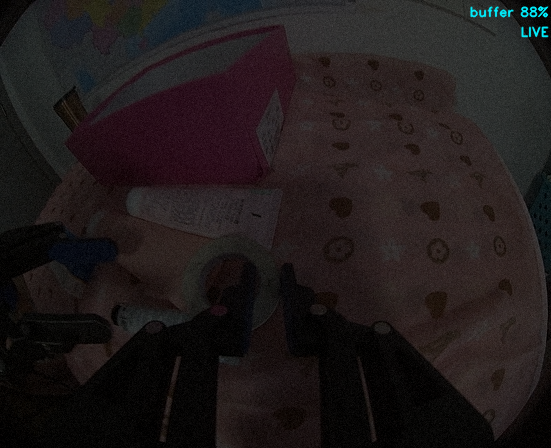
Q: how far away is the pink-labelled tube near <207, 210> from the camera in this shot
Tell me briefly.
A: 0.157 metres.
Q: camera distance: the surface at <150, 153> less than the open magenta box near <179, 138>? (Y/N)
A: N
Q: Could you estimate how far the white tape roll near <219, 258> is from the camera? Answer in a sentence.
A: It's about 0.125 metres away.
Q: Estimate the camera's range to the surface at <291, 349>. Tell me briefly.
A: Approximately 0.068 metres.
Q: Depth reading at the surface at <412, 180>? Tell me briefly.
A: Roughly 0.152 metres.
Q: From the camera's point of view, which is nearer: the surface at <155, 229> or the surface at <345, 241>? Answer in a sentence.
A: The surface at <345, 241> is in front.
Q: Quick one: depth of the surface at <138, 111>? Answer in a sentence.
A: I'd estimate 0.134 metres.
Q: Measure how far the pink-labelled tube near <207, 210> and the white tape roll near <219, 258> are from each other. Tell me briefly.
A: 0.047 metres
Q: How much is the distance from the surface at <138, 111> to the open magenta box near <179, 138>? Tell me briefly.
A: Roughly 0.045 metres.
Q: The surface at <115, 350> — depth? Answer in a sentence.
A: The depth is 0.116 metres.
